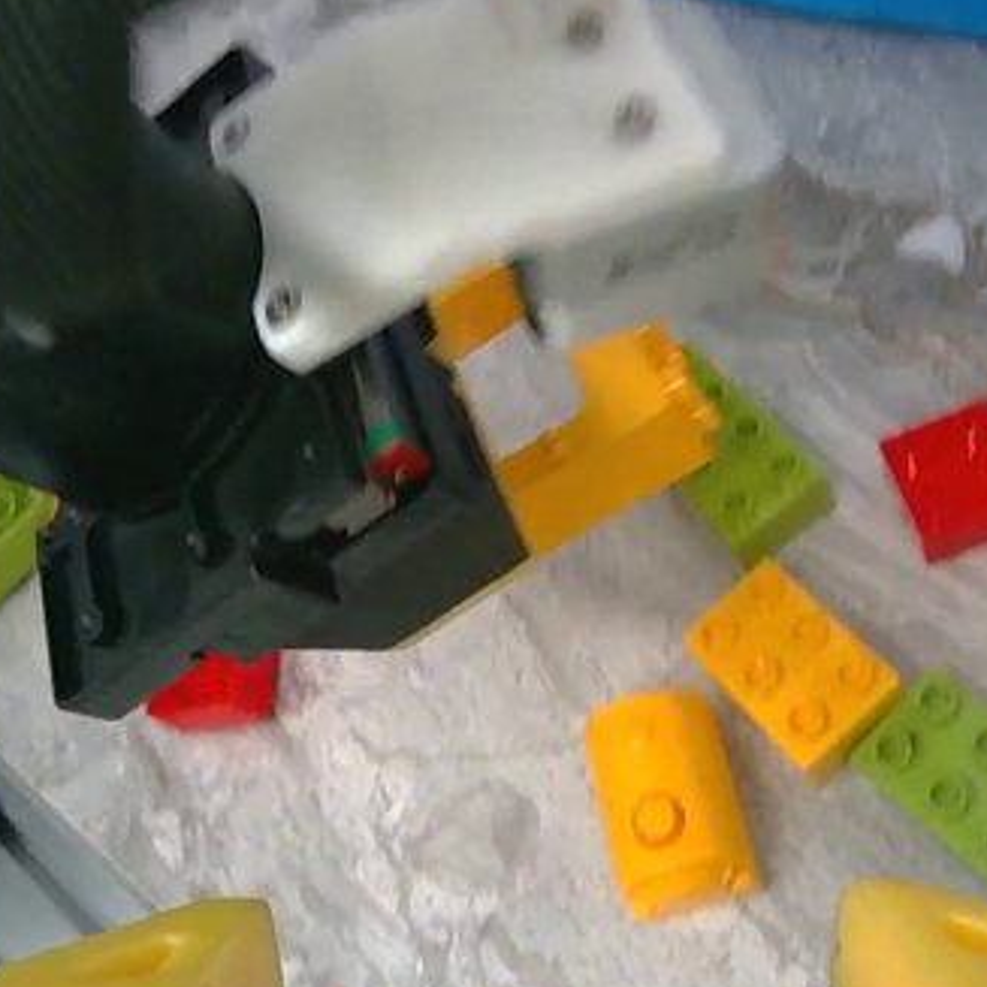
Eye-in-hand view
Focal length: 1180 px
> Is the red square sitting left or right of the rounded yellow lego at (665, 804) in the photo?
right
> Can you tell me whether the flat yellow lego at (795, 662) is more than 38 centimeters from the gripper's fingertips in a straight line?
No.
> Relative to the photo, should the flat yellow lego at (795, 662) be pushed down or up so it arrives at the red square?
up
> If the gripper moves 23 centimeters forward, will its fingertips undershoot the rounded yellow lego at (665, 804)?
No.
